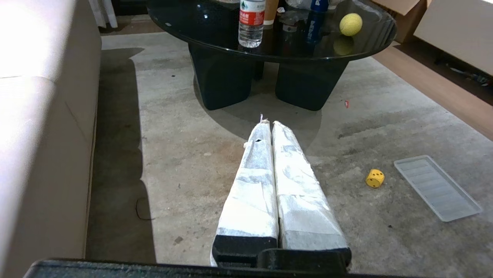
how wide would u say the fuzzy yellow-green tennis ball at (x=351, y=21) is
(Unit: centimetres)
6.6 cm.
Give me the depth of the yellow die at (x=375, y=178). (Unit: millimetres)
878 mm.
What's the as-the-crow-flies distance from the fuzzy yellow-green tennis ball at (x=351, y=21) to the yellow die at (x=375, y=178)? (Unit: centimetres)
52.8 cm.
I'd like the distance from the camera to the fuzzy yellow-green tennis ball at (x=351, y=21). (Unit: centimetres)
74.8 cm.
